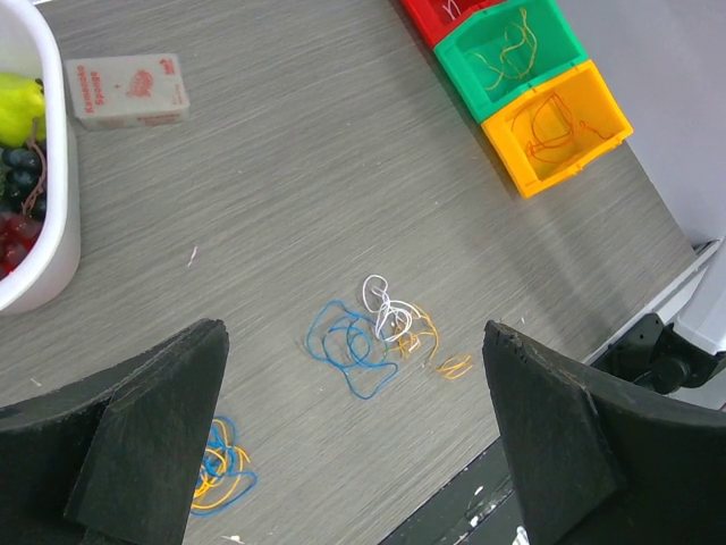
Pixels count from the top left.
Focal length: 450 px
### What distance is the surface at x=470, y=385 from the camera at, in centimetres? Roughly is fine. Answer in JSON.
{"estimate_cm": 55}

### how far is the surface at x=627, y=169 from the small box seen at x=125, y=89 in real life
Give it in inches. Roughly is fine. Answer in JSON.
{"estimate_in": 28}

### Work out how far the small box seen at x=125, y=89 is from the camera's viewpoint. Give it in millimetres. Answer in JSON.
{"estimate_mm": 469}

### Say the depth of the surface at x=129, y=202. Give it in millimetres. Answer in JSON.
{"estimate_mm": 474}

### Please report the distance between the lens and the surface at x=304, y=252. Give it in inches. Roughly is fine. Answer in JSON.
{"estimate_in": 21}

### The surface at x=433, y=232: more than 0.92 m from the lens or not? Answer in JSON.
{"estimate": false}

